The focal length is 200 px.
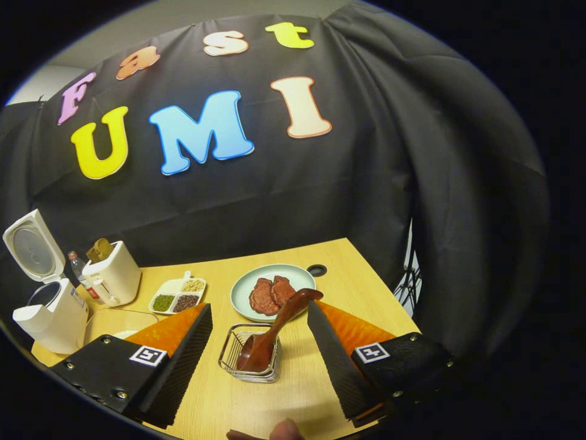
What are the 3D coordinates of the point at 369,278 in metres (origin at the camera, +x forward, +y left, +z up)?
(0.429, -0.190, -0.157)

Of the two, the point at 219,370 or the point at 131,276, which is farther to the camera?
the point at 131,276

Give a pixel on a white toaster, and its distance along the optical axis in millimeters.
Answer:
(113, 278), 342 millimeters

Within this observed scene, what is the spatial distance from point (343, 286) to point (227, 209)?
478 mm

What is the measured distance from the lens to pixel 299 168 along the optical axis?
658 millimetres

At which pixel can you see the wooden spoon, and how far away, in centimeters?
(273, 330), 19.4 centimeters

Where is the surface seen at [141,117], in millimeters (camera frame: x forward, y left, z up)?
(460, 527, 443)

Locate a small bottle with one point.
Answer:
(80, 276)

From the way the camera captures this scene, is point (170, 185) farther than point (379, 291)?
Yes

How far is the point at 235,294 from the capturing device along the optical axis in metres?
0.42

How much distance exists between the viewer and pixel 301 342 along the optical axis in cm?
29.2

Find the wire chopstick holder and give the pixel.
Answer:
[249,362]

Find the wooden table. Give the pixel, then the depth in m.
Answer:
(354, 287), 0.413 m

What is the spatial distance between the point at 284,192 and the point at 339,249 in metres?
0.29

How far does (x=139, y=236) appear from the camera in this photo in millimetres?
603

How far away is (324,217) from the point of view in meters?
0.72

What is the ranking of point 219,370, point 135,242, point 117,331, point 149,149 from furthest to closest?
point 135,242 > point 149,149 > point 117,331 > point 219,370

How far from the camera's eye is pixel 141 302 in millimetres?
398

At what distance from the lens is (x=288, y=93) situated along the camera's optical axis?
1.855 feet

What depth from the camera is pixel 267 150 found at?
2.057ft

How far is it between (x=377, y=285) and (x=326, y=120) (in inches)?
24.01

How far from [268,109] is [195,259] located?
0.70 metres
